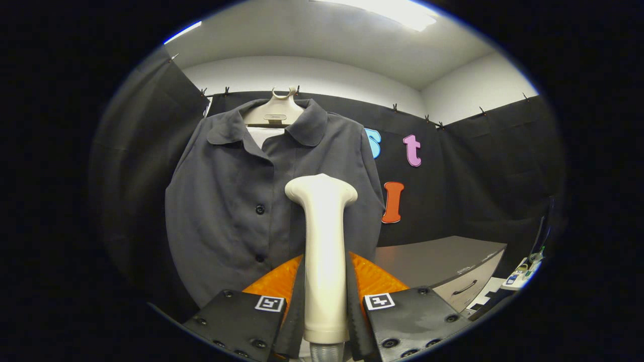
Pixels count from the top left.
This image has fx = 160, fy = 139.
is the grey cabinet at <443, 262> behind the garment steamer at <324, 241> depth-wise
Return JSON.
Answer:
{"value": true}
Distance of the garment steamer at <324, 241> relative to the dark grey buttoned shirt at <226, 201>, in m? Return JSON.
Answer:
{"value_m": 0.216}
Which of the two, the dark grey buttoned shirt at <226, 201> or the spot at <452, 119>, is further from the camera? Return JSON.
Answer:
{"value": "spot at <452, 119>"}
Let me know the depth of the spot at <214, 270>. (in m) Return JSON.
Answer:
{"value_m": 0.211}
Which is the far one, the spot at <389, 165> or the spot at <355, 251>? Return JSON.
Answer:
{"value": "spot at <389, 165>"}
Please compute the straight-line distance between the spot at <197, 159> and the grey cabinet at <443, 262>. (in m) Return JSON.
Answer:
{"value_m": 0.674}
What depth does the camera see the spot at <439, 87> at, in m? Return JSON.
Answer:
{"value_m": 1.494}
